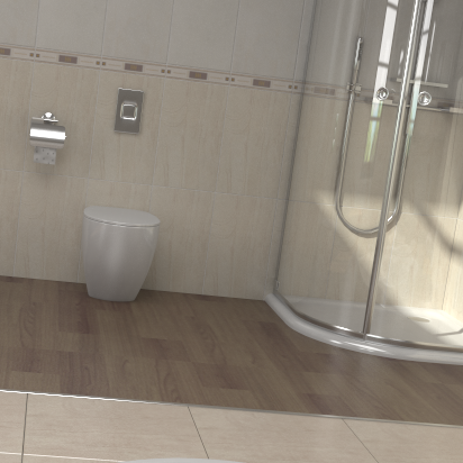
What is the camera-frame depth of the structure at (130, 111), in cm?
462.7
